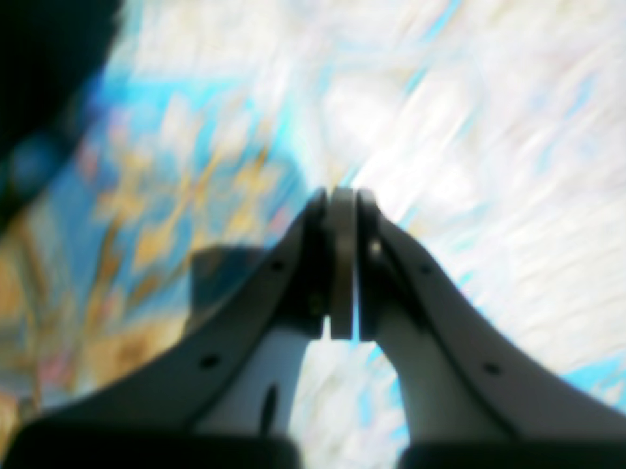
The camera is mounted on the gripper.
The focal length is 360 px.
Prompt: dist point (x=543, y=238) to point (x=431, y=105)? Measure in cm.
Response: 9.5

Prompt: What distance separates point (x=431, y=105) from the camera? Measure in cm.
Response: 15.9

Prompt: Seen from the camera, which is farther off, point (x=199, y=223) or point (x=538, y=331)?
Response: point (x=538, y=331)

Prompt: Kindly provide the distance between point (x=29, y=244) and point (x=538, y=331). Measure in cm.
Response: 23.1

